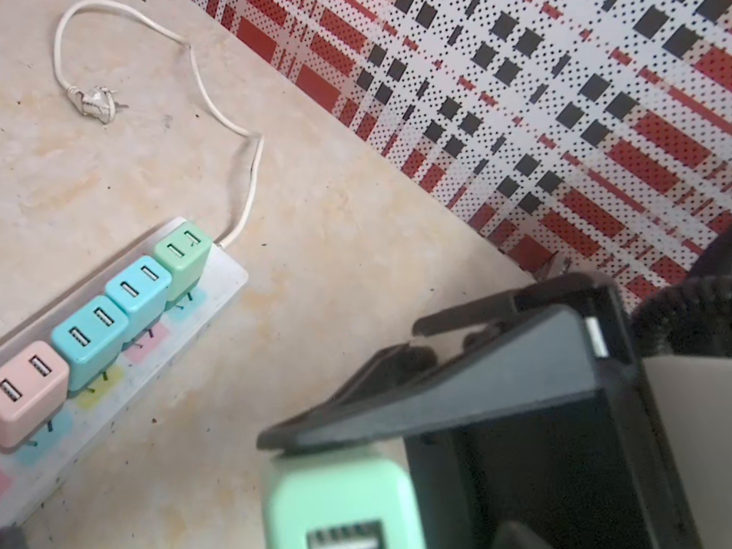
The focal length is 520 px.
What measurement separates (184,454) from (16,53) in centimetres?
41.3

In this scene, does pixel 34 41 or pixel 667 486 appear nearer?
pixel 667 486

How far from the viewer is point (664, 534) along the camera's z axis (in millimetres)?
138

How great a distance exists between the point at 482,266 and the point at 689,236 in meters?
0.217

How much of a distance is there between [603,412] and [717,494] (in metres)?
0.031

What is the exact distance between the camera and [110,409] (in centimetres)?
29.2

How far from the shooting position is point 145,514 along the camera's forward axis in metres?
0.296

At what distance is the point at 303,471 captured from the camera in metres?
0.100

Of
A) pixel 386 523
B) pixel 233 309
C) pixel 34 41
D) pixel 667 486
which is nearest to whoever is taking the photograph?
pixel 386 523

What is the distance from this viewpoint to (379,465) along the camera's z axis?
0.102 m

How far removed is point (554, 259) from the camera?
70.6cm

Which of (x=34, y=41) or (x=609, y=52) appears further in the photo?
(x=609, y=52)

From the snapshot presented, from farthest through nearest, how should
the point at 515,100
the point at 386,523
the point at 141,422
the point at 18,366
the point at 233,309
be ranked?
1. the point at 515,100
2. the point at 233,309
3. the point at 141,422
4. the point at 18,366
5. the point at 386,523

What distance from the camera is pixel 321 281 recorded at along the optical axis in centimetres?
47.8

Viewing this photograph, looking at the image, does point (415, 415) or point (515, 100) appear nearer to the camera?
point (415, 415)

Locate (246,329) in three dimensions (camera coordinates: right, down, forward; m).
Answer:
(-0.097, 0.042, 0.409)

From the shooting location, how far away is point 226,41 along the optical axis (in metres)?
0.641

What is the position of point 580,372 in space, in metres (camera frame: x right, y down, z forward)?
(0.049, 0.022, 0.138)

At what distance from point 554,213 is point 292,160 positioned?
32.8 cm

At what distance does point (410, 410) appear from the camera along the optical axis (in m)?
0.117

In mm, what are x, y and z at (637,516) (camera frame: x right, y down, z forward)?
(60, 52, 138)

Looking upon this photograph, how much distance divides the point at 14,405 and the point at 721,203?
2.167ft

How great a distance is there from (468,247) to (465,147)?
141 mm
